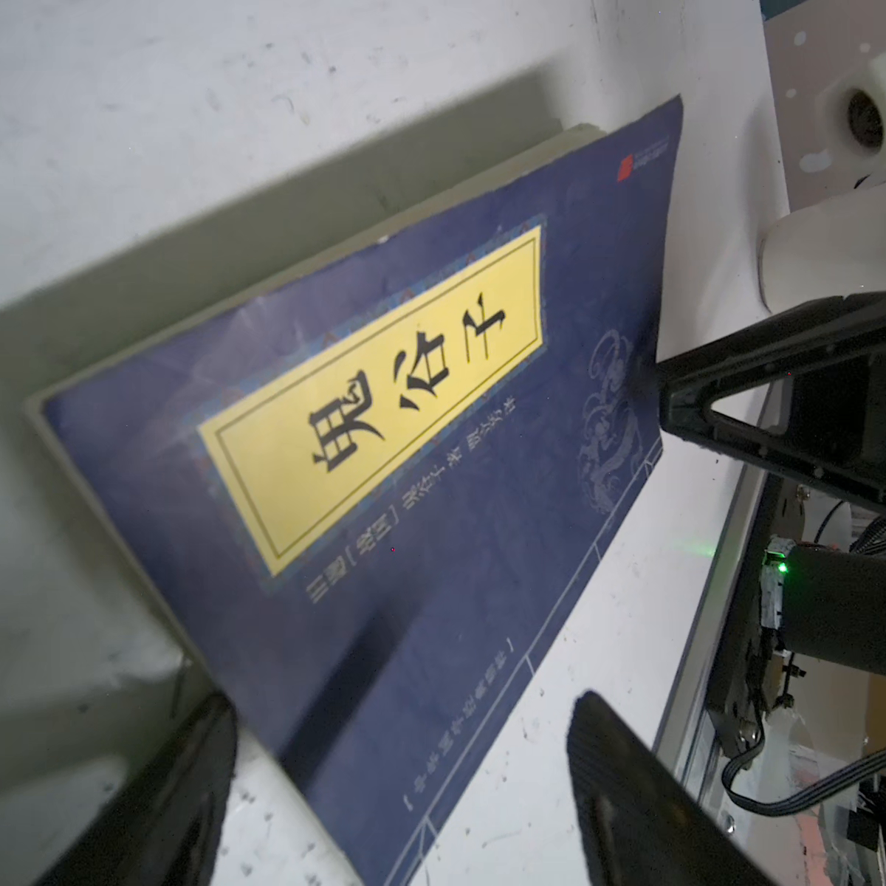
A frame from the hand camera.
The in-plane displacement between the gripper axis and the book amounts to 0.5 cm to the left and 4.0 cm up.
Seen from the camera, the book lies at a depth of 9.7 cm.
